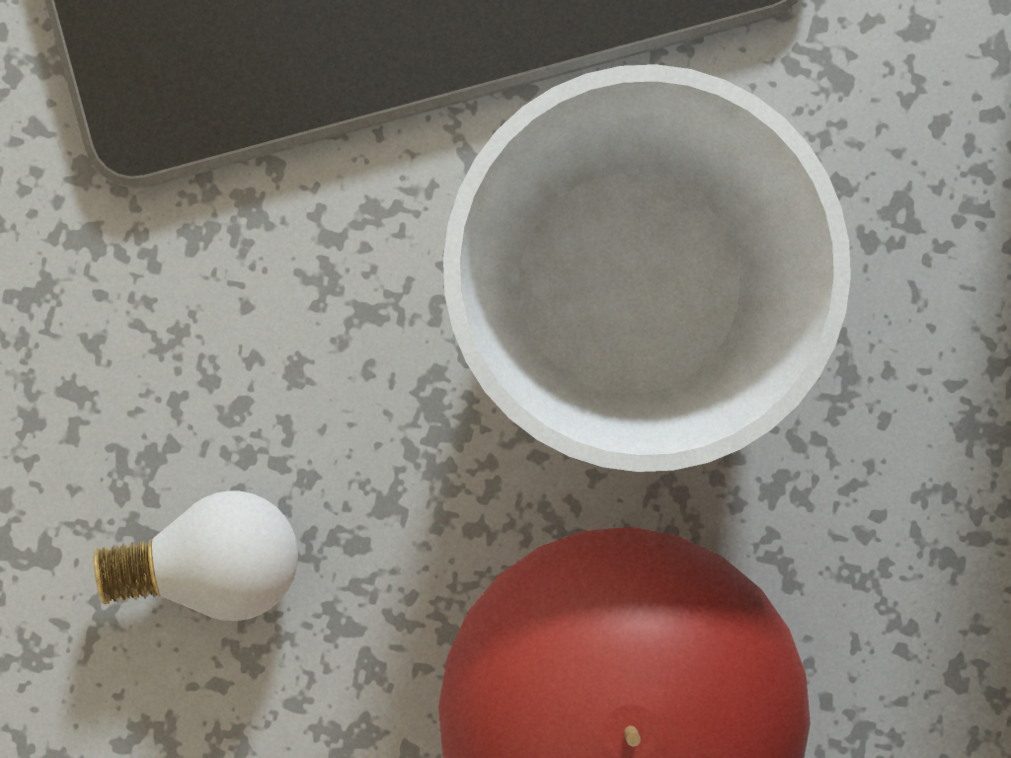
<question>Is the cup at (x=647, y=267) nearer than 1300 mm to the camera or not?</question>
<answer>yes</answer>
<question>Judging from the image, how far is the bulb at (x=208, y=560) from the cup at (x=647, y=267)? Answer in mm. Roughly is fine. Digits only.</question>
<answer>107</answer>
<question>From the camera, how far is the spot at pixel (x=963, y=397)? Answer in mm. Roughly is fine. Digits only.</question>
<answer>586</answer>
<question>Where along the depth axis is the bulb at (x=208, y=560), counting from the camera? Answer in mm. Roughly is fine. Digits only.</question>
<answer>560</answer>
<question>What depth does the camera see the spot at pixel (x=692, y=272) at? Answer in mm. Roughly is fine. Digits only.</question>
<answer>582</answer>
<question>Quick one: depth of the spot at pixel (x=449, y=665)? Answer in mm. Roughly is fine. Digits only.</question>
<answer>545</answer>
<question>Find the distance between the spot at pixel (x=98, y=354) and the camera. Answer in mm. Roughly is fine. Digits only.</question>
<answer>586</answer>
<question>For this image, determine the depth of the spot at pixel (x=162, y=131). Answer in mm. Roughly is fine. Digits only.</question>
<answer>578</answer>
